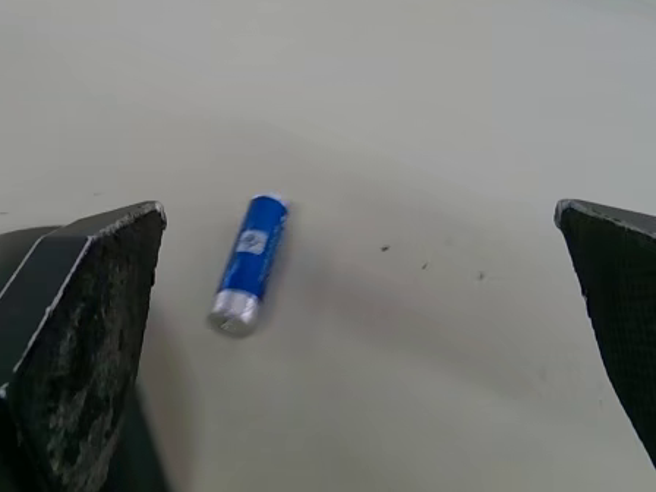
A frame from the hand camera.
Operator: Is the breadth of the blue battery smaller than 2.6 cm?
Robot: Yes
